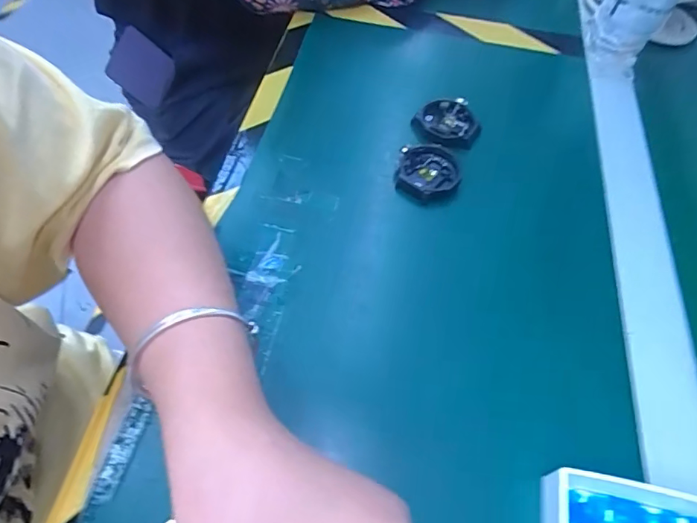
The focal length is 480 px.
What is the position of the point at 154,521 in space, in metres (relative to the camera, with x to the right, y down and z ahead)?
(-0.095, 0.128, 0.234)

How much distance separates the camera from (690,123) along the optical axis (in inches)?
23.57

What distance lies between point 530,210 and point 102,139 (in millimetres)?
605

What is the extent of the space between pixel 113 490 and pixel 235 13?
46.1cm

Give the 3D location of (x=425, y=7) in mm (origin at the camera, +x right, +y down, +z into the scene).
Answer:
(80, -264, 495)

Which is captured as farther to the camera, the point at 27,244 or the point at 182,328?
the point at 27,244

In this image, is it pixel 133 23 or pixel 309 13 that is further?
pixel 133 23

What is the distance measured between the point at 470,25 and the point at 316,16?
0.542ft

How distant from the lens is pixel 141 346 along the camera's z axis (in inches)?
8.47

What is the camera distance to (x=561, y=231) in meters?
0.716

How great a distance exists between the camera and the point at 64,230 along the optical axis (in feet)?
0.859

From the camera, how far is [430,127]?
16.12 inches

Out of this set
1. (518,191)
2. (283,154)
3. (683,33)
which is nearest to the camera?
(283,154)

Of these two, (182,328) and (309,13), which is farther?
(309,13)

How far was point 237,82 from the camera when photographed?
594mm

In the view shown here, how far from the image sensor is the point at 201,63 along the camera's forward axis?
1.976 ft

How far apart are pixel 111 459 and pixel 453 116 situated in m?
0.353

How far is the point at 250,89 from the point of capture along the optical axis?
1.937 ft

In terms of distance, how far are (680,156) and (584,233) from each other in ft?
0.498

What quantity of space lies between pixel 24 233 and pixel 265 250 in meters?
0.142

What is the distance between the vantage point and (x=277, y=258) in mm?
328

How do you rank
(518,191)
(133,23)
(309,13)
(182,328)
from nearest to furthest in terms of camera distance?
(182,328), (309,13), (133,23), (518,191)

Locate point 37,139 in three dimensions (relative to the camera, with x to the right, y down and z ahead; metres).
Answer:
(-0.146, -0.057, 0.224)
